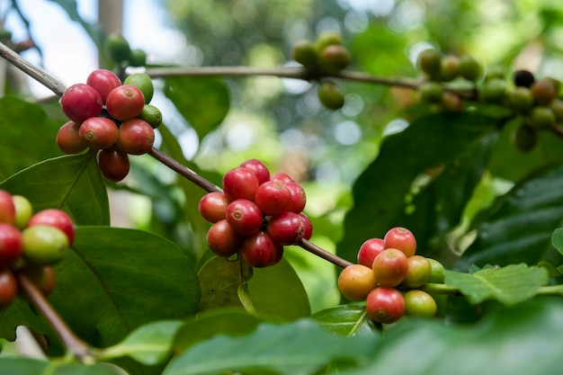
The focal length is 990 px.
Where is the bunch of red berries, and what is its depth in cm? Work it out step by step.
Position in the image: (255, 214)
Opposite edges: (203, 218), (304, 207)
Apparent size = √((304 - 203)² + (218 - 207)²) = 102 px
Real size ≈ 3.6 cm
Depth = focal length · real size / apparent size = 990 · 3.6 / 102 = 34.9 cm
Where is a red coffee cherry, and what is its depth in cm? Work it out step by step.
Position in the image: (55, 221)
Opposite edges: (35, 214), (74, 229)
Apparent size = √((74 - 35)² + (229 - 214)²) = 42 px
Real size ≈ 1.3 cm
Depth = focal length · real size / apparent size = 990 · 1.3 / 42 = 30.6 cm
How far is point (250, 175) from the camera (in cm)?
36.2
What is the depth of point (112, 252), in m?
0.356
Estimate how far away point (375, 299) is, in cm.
34.4
